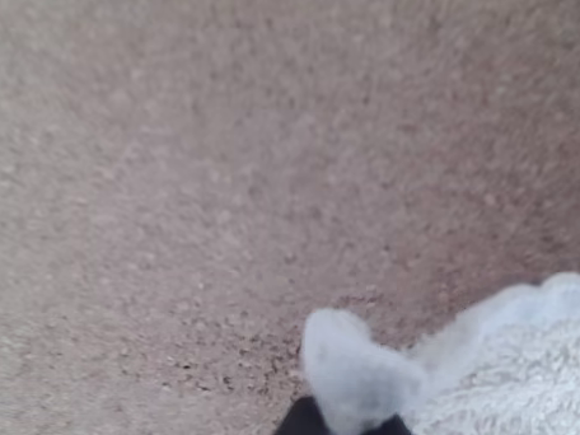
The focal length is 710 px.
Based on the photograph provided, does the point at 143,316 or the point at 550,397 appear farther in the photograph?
the point at 143,316

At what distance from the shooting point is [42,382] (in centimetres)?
13.3

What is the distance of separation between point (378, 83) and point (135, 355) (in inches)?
2.66

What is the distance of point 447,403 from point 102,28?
84 mm

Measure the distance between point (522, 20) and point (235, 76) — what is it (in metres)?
0.048

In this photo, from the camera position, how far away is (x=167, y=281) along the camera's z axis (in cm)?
12.5

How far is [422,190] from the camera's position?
117 mm

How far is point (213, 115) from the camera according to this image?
4.52 inches

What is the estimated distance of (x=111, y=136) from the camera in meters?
0.117

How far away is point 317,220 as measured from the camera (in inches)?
4.71

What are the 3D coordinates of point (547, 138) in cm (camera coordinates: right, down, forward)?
(4.4, -1.4, 11.3)

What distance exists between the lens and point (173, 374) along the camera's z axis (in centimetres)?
13.1

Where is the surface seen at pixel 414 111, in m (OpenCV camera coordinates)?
(0.020, -0.018, 0.113)

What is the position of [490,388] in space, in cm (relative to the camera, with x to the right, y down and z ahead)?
(3.2, 2.7, 10.6)

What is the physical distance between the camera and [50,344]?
131 mm

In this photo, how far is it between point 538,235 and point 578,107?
0.024 metres

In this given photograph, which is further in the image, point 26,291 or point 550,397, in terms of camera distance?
point 26,291

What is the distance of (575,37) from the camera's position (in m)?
0.107

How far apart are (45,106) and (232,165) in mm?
36

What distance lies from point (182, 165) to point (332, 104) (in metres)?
0.027
